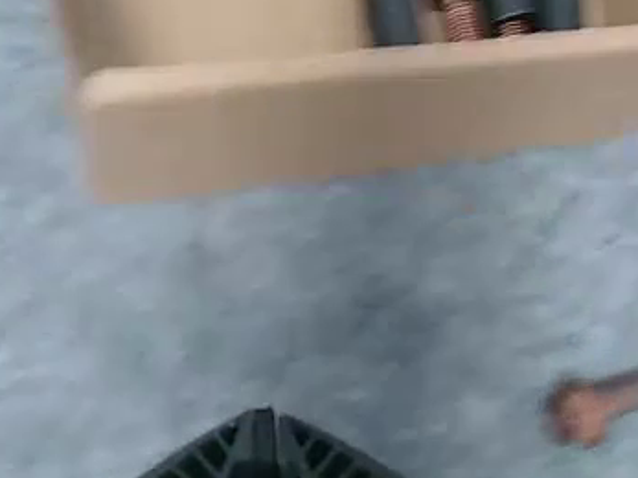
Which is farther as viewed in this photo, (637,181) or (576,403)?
(637,181)

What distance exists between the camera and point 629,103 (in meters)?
0.256

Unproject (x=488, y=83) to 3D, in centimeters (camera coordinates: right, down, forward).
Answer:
(4.4, -4.0, 21.8)

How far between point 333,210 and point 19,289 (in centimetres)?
9.5

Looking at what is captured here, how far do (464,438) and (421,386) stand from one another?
0.065 feet

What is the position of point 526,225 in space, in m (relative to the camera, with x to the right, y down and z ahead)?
(0.068, -0.004, 0.272)

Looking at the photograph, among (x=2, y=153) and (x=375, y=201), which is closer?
(x=2, y=153)

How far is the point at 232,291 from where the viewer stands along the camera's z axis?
243 mm

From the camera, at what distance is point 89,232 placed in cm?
24.0

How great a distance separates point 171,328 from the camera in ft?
0.775

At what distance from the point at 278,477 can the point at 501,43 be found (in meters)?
0.134

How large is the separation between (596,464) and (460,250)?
7.8 cm

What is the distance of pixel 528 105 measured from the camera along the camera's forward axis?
0.239 meters

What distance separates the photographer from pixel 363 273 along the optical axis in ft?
0.835

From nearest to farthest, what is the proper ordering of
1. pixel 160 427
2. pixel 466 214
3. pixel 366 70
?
pixel 366 70 → pixel 160 427 → pixel 466 214

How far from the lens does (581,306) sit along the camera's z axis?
0.267 m

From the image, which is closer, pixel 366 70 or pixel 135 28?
pixel 366 70

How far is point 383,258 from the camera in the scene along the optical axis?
258 millimetres

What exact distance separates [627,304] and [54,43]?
199 mm

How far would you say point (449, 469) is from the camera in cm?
24.1

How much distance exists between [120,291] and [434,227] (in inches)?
3.92

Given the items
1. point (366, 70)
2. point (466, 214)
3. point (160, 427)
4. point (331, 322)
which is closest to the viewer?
point (366, 70)

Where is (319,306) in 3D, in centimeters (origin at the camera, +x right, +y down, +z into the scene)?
(0.0, 2.0, 24.8)
